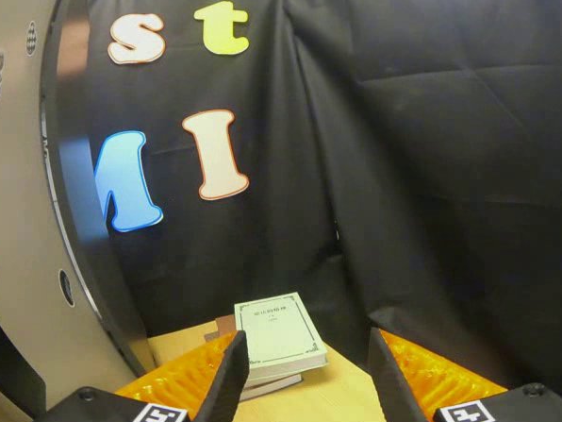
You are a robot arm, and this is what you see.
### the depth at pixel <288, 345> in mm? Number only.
208

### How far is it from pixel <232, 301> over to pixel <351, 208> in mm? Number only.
206

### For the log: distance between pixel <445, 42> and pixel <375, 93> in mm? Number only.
104

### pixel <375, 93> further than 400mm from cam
nope

